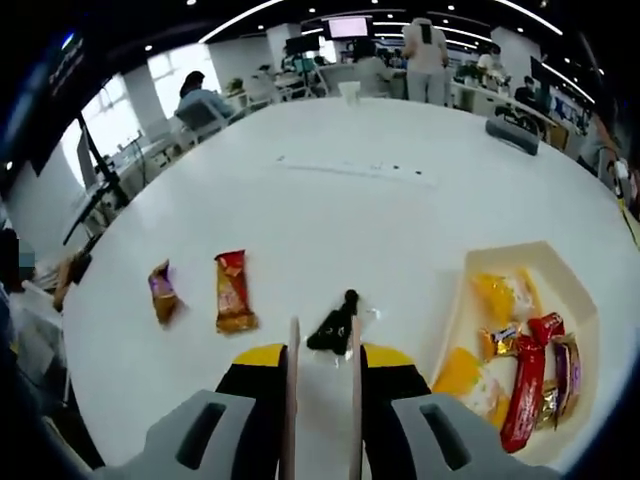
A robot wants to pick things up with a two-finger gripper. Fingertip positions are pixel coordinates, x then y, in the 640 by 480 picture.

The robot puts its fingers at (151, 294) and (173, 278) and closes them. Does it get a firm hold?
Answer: Yes

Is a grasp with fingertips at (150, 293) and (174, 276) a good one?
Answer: Yes

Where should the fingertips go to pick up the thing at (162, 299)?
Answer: [[149, 297], [176, 275]]

